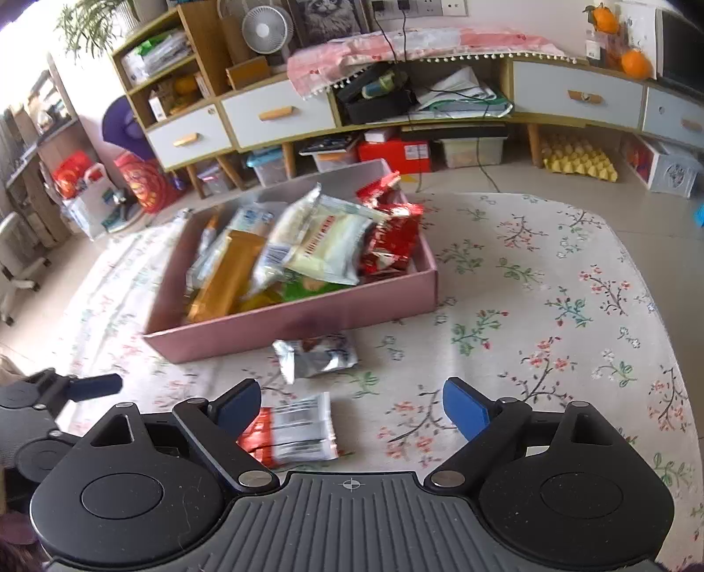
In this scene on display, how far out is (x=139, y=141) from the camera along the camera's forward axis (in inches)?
41.48

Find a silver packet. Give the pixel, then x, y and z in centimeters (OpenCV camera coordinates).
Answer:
(315, 357), at (-2.8, 3.9, 23.8)

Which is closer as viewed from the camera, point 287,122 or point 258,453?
point 258,453

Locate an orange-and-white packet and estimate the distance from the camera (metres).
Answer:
(293, 429), 0.209 metres

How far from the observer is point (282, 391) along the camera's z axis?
241 millimetres

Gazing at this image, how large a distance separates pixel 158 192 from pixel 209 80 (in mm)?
658

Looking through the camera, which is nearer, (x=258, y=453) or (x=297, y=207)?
(x=258, y=453)

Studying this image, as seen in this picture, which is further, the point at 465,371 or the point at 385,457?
the point at 465,371

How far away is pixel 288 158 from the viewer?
1.07 meters

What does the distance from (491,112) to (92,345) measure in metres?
1.03

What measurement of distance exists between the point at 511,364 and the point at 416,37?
942 mm

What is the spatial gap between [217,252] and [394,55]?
80.4 centimetres

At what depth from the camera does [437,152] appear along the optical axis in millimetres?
999

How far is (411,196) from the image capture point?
374mm

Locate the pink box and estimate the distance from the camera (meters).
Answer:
[307, 321], 0.251 meters

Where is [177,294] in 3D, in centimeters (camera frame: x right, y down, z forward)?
(-18.4, -1.0, 31.1)

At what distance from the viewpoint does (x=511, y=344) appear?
22.4 cm

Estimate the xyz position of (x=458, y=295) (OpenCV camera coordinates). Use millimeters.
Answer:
(87, -7, 264)

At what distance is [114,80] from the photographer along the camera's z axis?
984 mm

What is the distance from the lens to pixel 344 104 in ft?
2.80
